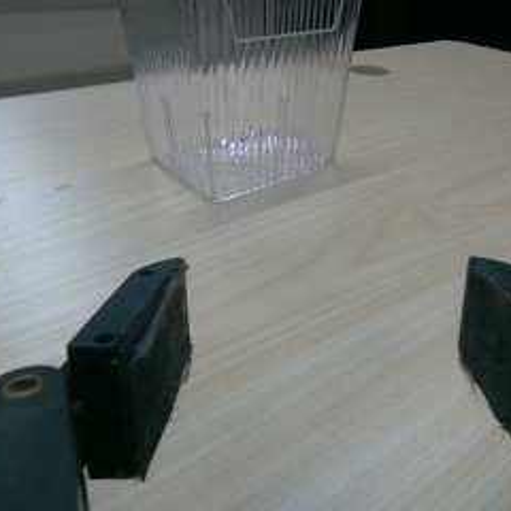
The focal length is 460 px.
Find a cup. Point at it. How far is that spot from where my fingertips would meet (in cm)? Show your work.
Where the fingertips would meet: at (331, 281), depth ≈ 11.2 cm
Cup: at (241, 60), depth ≈ 22.0 cm
Forward = object depth - fingertip depth = 22.0 - 11.2 = 10.8 cm
Right of the fingertips ≈ -3.3 cm
Down from the fingertips ≈ -9.9 cm
Total distance = √(forward² + right² + down²) = √(10.8² + (-3.3)² + (-9.9)²) = 15.0 cm
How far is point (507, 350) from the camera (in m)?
0.081
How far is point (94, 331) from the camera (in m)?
0.069
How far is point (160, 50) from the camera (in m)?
0.234
